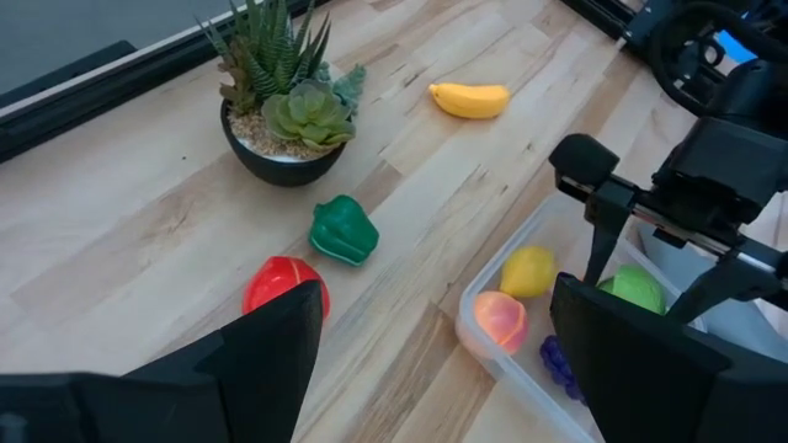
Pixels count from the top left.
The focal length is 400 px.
Query: Horizontally in the photo, is the path from the lime green fruit @ [631, 284] to the dark green pepper to the right or to the left?
1) left
2) right
Result: 1)
Query: To get the banana onto the dark green pepper, is the required image direction down or up?
1) down
2) up
Result: 1)
Query: Relative to the red fruit @ [286, 271], how far left/right, up/down and forward/back is the lime green fruit @ [631, 284], using the camera's directions?
1) right: 0.24 m, down: 0.01 m, forward: 0.00 m
2) left: 0.24 m, down: 0.01 m, forward: 0.00 m
Result: 1)
Query: Locate the banana first; is the dark green pepper on its left or right side in the image?
1) left
2) right
Result: 1)
Query: How does the banana compare with the lime green fruit @ [631, 284] in distance from the camera? Choose closer or farther.
1) farther
2) closer
Result: 1)
Query: Is the 0.05 m finger gap wide enough to fit the banana?
1) No
2) Yes
Result: 2)
